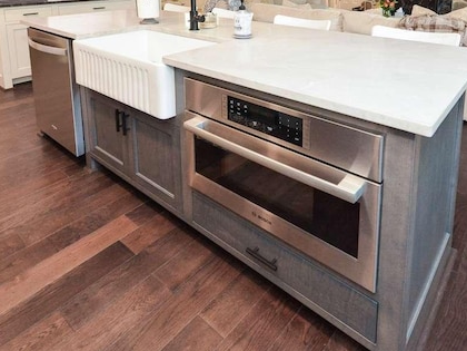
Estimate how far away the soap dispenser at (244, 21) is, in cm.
224.8
